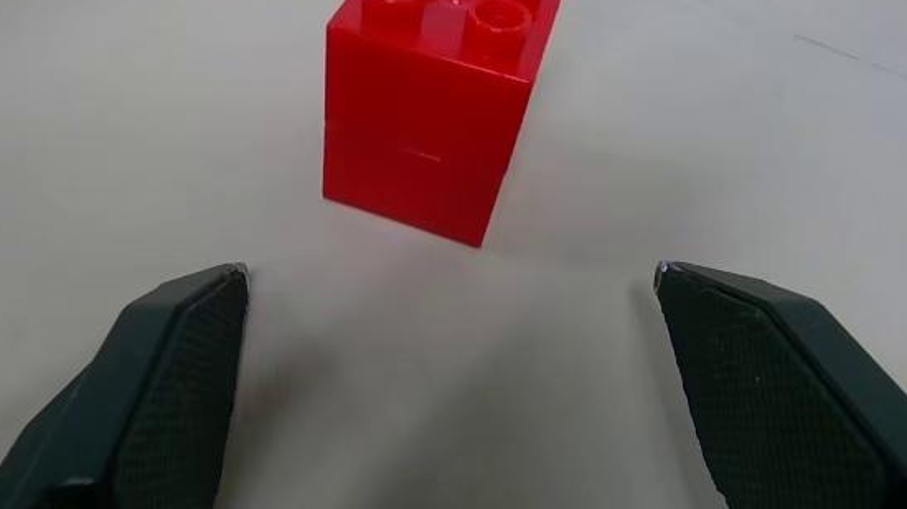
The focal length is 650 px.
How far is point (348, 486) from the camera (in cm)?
8.6
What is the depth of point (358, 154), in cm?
10.7
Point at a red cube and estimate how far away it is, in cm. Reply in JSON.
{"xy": [439, 79], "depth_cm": 9.1}
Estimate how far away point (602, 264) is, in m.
0.12
